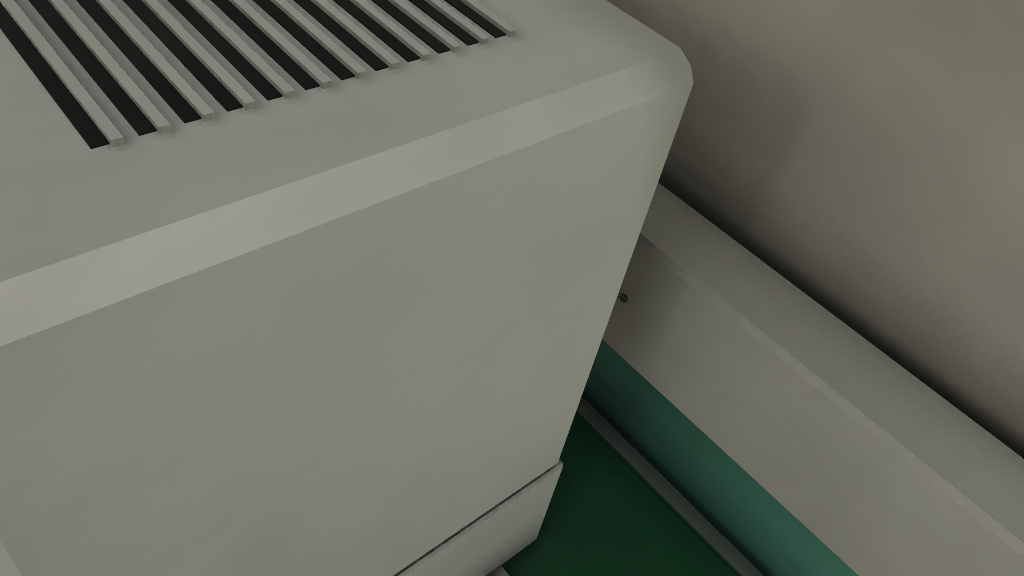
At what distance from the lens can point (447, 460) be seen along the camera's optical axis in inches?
12.88

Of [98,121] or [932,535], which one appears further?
[932,535]

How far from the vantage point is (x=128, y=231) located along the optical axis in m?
0.168

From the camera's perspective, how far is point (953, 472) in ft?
1.066

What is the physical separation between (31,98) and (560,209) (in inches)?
5.83

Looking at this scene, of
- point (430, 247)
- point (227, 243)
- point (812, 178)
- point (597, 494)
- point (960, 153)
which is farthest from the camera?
point (597, 494)

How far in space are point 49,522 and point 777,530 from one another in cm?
40.9

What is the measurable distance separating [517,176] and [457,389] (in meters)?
0.094

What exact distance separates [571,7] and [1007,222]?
195mm

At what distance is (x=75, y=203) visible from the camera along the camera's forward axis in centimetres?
17.1

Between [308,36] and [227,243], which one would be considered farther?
[308,36]

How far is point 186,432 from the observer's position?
8.09 inches

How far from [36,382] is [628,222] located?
0.199 m

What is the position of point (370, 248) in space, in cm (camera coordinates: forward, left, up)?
(20.8, 3.6, 1.0)

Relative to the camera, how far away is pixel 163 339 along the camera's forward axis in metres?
0.180

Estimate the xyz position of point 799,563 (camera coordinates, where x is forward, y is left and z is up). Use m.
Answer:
(0.482, -0.172, -0.165)

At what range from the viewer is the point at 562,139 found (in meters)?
0.235

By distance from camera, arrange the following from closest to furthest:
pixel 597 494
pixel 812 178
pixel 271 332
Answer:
pixel 271 332
pixel 812 178
pixel 597 494

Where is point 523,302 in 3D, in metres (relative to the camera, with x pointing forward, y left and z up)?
(0.284, -0.004, -0.005)

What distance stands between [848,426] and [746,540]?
195 millimetres

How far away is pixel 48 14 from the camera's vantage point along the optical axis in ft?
0.718

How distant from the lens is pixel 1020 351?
33.5cm

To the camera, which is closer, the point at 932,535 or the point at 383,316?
the point at 383,316
